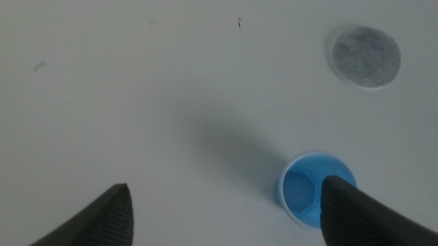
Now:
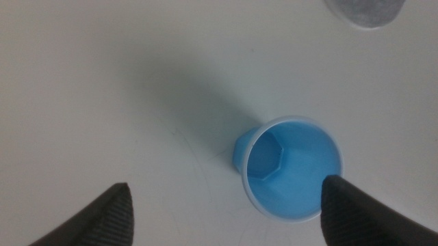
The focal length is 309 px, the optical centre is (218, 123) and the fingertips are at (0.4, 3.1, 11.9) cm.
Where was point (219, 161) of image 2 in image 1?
[264, 198]
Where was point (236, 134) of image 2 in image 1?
[276, 175]
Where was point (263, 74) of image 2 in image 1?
[292, 129]
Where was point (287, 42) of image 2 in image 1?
[309, 104]
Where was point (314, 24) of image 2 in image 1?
[328, 89]
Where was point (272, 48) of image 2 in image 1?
[298, 109]
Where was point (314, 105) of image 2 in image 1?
[337, 150]
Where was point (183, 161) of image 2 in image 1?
[236, 198]
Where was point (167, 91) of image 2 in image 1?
[221, 146]
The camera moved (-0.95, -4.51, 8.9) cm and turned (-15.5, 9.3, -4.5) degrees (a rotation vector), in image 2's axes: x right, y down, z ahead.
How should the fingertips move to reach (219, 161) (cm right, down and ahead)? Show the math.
In image 1: (264, 198)
Lens distortion: small
With the camera's turn undone = (264, 198) rotated by (15.5, -9.3, 4.5) degrees = (210, 114)
Parallax in y = 114 - 161 = -47 px
Pixels from centre = 114 - 123 = -9 px
Depth = (focal length × move down - pixels from centre × move ahead) / parallax = (309 × (-4.51) - (-9) × 8.9) / (-47) = (-1393.59 - (-80.1)) / (-47) = -1313.49 / (-47) = 27.9 cm
Right of the camera = (x - centre x) × depth / focal length = (219 - 218) × 27.9 / 309 = 0.1 cm
Down from the camera = (y - centre y) × depth / focal length = (161 - 123) × 27.9 / 309 = 3.4 cm
From the fingertips = (right, down, depth) - fingertips = (0.1, 3.4, 27.9) - (0.4, 3.1, 11.9) = (-0.3, 0.3, 16.0) cm
Between the fingers? no
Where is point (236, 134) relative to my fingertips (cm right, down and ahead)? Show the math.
In image 1: (276, 175)
Lens distortion: small
With the camera's turn undone = (276, 175) rotated by (15.5, -9.3, 4.5) degrees = (224, 93)
Parallax in y = 93 - 134 = -41 px
Pixels from centre = 93 - 123 = -30 px
Depth = (focal length × move down - pixels from centre × move ahead) / parallax = (309 × (-4.51) - (-30) × 8.9) / (-41) = (-1393.59 - (-267)) / (-41) = -1126.59 / (-41) = 27.5 cm
Right of the camera = (x - centre x) × depth / focal length = (236 - 218) × 27.5 / 309 = 1.6 cm
Down from the camera = (y - centre y) × depth / focal length = (134 - 123) × 27.5 / 309 = 1.0 cm
From the fingertips = (right, down, depth) - fingertips = (1.6, 1.0, 27.5) - (0.4, 3.1, 11.9) = (1.2, -2.1, 15.6) cm
Between the fingers? no
